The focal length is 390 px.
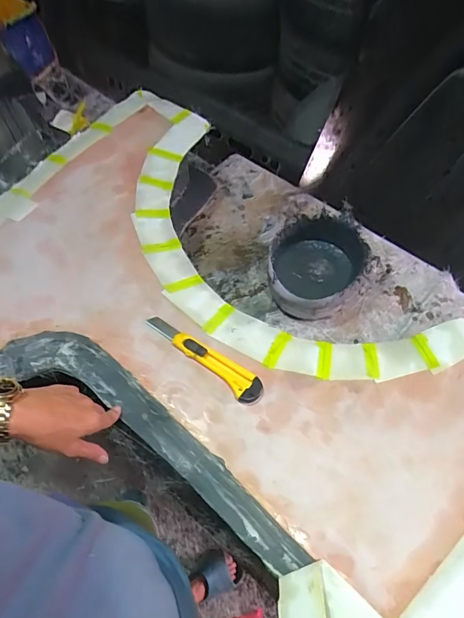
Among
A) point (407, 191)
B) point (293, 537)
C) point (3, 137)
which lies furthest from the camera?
point (407, 191)

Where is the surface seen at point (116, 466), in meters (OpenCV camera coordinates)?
(-0.400, 0.546, 1.252)

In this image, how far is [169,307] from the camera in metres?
0.57

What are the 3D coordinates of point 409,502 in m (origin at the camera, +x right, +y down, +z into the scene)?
(0.212, 0.232, 0.427)

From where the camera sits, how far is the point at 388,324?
775 millimetres

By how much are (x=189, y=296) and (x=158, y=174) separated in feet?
0.80

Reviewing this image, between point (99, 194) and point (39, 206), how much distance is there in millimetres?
95

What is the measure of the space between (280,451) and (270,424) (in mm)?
38

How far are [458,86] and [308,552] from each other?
4.375 ft

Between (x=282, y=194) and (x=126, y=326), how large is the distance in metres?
0.56

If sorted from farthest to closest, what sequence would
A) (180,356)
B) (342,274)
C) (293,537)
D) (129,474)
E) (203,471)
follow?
(129,474), (342,274), (180,356), (203,471), (293,537)

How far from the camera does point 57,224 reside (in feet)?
2.14

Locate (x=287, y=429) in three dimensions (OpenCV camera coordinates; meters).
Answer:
(0.070, 0.158, 0.479)

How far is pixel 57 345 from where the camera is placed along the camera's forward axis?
0.55 metres

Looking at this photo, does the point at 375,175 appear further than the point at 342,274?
Yes

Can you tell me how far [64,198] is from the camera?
2.250ft

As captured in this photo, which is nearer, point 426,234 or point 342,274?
point 342,274

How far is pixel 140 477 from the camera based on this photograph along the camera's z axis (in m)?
1.25

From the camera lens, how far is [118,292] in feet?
1.95

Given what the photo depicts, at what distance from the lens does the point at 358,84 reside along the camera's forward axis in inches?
54.85

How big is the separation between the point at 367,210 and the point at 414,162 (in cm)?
18.8

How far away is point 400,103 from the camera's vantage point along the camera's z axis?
1384 mm

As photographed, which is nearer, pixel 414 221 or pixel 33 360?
pixel 33 360
